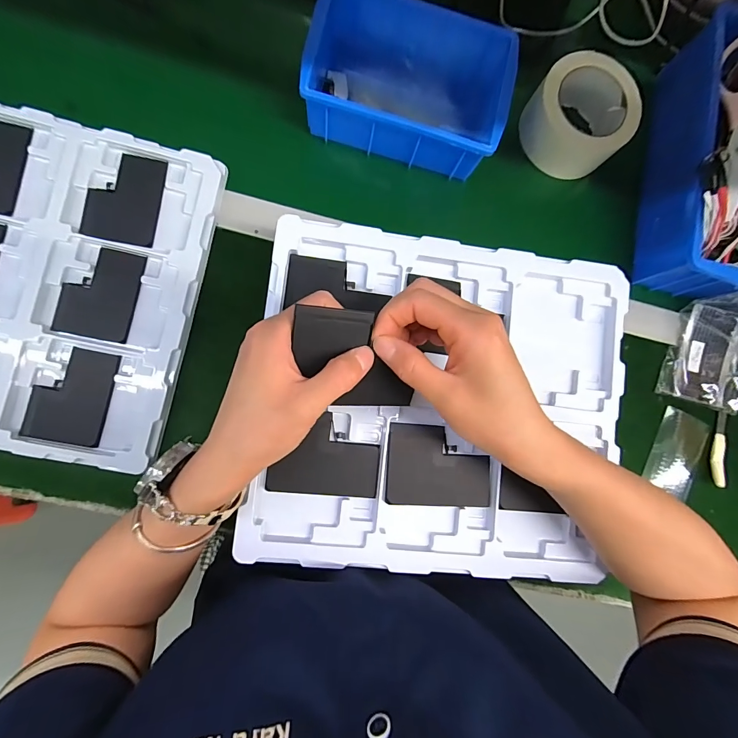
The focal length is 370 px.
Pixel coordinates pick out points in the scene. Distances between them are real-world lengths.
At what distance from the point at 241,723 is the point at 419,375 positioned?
0.647 ft

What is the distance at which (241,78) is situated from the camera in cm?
51.7

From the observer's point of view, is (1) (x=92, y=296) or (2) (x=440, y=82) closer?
(1) (x=92, y=296)

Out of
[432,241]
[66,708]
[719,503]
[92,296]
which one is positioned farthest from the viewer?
[719,503]

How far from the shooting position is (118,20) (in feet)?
1.389

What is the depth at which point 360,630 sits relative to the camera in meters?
0.229

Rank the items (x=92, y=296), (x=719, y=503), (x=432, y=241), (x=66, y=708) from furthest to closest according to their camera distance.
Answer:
(x=719, y=503), (x=92, y=296), (x=432, y=241), (x=66, y=708)

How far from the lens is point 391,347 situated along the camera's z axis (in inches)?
8.99

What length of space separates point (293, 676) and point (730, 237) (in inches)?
21.01

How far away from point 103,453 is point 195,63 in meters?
0.501

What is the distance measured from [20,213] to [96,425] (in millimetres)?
219

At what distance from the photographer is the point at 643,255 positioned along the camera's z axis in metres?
0.420

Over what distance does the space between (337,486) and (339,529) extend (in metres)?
0.034

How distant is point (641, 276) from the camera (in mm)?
421

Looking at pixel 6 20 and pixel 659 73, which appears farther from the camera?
pixel 659 73

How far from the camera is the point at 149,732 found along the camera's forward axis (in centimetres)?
18.5

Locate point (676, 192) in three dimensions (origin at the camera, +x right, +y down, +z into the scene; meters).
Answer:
(0.324, -0.186, 0.390)

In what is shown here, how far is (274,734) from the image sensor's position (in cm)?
17.7

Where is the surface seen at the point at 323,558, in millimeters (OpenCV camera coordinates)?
(-36, 151, 294)

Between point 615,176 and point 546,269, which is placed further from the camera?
point 615,176

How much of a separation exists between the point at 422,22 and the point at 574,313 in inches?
13.50

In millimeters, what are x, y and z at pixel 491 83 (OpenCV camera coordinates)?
(135, -313, 405)

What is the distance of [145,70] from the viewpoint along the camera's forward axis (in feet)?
1.520
